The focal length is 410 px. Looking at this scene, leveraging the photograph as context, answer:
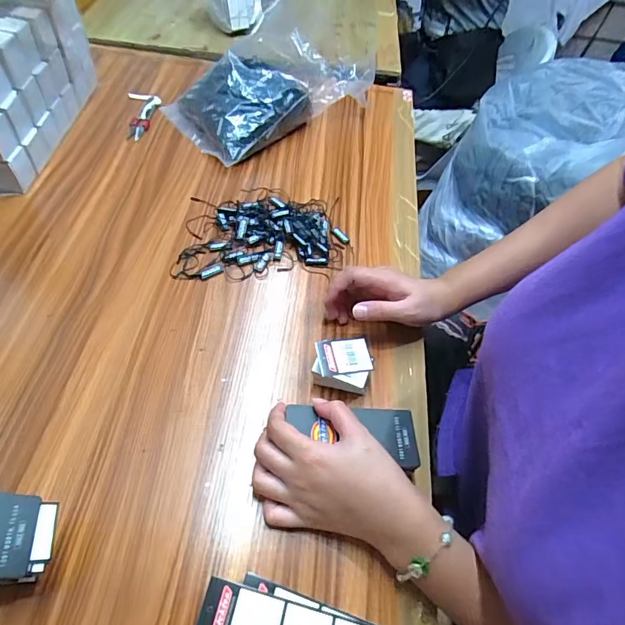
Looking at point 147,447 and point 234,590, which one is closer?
point 234,590

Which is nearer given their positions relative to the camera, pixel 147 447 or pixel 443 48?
pixel 147 447

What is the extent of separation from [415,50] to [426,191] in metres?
0.39

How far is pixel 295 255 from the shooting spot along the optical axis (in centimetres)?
49.4

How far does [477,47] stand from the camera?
1.15 m

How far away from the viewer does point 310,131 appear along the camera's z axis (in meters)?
0.67

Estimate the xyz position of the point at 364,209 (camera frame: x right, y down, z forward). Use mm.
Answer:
(67, -134, 561)

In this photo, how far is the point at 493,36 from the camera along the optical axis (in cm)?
115.4

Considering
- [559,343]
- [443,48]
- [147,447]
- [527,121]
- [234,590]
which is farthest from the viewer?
[443,48]

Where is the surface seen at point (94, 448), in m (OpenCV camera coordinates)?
(-0.186, 0.116, 0.329)

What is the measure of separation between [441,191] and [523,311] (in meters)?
0.90

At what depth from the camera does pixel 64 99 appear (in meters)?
0.57

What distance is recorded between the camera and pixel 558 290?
24.6 centimetres

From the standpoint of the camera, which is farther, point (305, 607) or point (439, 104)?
point (439, 104)

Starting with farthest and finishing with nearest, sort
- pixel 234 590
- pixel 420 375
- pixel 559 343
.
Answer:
pixel 420 375 > pixel 234 590 > pixel 559 343

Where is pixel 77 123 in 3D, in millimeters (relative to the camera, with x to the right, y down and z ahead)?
(-344, -274, 592)

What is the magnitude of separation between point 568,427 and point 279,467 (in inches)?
7.53

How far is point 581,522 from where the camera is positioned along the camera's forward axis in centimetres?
20.0

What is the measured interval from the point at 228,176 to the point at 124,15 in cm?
49.6

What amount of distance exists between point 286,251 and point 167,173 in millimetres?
220

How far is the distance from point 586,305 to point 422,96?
43.89 inches

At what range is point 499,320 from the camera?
28.6 centimetres

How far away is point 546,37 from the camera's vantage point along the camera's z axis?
130.5 centimetres
